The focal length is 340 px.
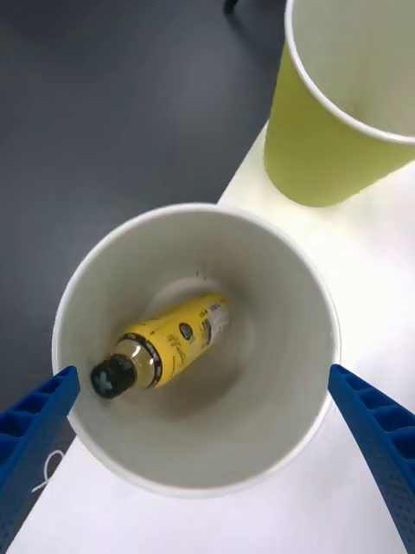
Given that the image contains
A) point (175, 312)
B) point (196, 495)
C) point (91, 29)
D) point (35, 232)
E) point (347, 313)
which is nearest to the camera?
point (196, 495)

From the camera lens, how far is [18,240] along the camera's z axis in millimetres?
1262

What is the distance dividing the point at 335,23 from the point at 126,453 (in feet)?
1.533

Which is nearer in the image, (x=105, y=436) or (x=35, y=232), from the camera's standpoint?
(x=105, y=436)

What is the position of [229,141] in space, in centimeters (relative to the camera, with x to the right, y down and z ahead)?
(8.9, -52.0, 128.5)

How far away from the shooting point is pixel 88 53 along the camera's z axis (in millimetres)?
1358

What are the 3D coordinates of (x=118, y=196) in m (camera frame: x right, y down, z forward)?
(-0.327, -0.310, 1.273)

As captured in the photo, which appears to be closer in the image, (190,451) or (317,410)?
(317,410)

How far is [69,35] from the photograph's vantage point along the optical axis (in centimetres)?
137.1

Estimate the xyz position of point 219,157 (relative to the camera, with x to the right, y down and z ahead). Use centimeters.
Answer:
(4.9, -45.8, 127.7)

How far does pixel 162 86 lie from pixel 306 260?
1.328 meters

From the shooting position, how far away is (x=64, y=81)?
52.89 inches

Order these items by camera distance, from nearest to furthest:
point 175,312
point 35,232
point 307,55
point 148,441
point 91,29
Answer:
point 148,441, point 175,312, point 307,55, point 35,232, point 91,29

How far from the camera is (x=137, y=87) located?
1330mm

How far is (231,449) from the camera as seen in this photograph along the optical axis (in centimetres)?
27.9

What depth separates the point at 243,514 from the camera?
1.447 feet

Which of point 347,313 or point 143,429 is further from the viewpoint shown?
point 347,313

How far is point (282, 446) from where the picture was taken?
0.248 m

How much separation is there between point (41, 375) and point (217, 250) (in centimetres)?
108.9

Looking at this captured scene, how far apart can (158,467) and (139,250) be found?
0.568ft

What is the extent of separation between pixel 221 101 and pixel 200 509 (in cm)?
131.9

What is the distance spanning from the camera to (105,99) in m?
1.328

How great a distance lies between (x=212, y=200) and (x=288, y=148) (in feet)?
2.893
